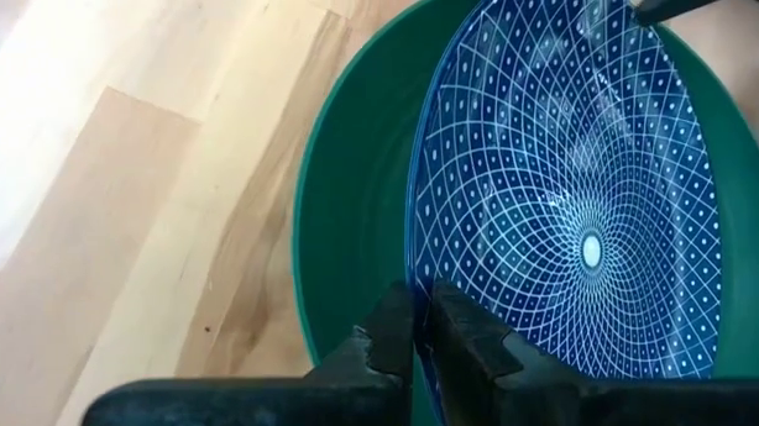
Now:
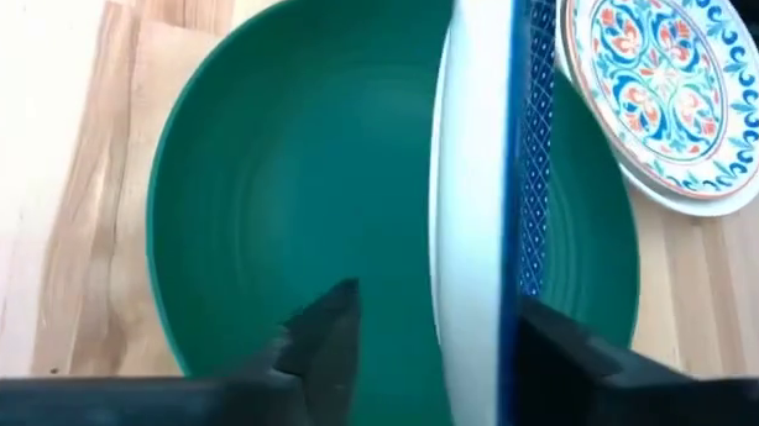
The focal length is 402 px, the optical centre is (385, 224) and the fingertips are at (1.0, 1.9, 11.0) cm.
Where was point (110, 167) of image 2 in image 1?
[293, 161]
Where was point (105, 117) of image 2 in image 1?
[300, 115]
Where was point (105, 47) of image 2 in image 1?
[317, 52]
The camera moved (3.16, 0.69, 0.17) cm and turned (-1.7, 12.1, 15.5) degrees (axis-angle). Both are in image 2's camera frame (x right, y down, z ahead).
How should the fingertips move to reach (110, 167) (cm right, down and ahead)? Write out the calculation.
Same point in image 1: (293, 161)
Lens distortion: small
With the camera's turn undone = (293, 161) rotated by (1.7, -12.1, -15.5) degrees = (181, 185)
Shift in x = 181 - 110 = 71 px
Pixels from centre = 181 - 385 = -204 px
Depth = (focal length * move right - pixels from centre * move ahead) / shift = (402 * 3.16 - (-204) * 0.17) / 71 = (1270.32 - (-34.68)) / 71 = 1305 / 71 = 18.4 cm
Right of the camera: about -12.8 cm
Down from the camera: about -2.6 cm
Offset = (right, down, depth) - fingertips = (-12.8, -2.6, 18.4) - (1.0, 1.9, 11.0) = (-13.8, -4.5, 7.4) cm
Is that point where the fingertips would close? no
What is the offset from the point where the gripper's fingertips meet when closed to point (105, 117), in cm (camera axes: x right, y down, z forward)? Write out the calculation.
Same point in image 1: (300, 115)
Lens distortion: small
With the camera's turn undone = (300, 115) rotated by (1.7, -12.1, -15.5) degrees = (175, 134)
Shift in x = 175 - 105 = 70 px
Pixels from centre = 175 - 385 = -210 px
Depth = (focal length * move right - pixels from centre * move ahead) / shift = (402 * 3.16 - (-210) * 0.17) / 70 = (1270.32 - (-35.7)) / 70 = 1306.02 / 70 = 18.7 cm
Right of the camera: about -13.2 cm
Down from the camera: about -5.0 cm
Offset = (right, down, depth) - fingertips = (-13.2, -5.0, 18.7) - (1.0, 1.9, 11.0) = (-14.2, -6.9, 7.7) cm
Is that point where the fingertips would close? no
